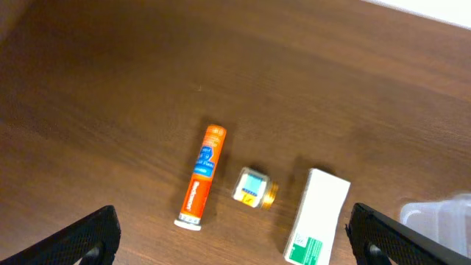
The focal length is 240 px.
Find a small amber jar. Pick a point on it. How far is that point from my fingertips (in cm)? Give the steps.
Where the fingertips would meet: at (234, 217), depth ≈ 9.5 cm
Small amber jar: at (254, 188), depth ≈ 30.0 cm
Ahead = object depth - fingertip depth = 30.0 - 9.5 = 20.5 cm
Right of the fingertips ≈ 2.3 cm
Down from the fingertips ≈ 3.5 cm
Distance = √(ahead² + right² + down²) = √(20.5² + 2.3² + 3.5²) = 20.9 cm
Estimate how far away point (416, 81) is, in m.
0.394
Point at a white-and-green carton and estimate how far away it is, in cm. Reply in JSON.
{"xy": [318, 217], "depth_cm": 30.1}
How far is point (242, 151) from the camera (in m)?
0.356
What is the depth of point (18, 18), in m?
0.422
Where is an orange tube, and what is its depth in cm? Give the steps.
Position in the image: (202, 175)
Edges: (186, 228), (220, 126)
Size in the image = √((220 - 186)² + (228 - 126)²) = 108 px
Actual size ≈ 14.1 cm
Depth = focal length · actual size / size in the image = 240 · 14.1 / 108 = 31.3 cm
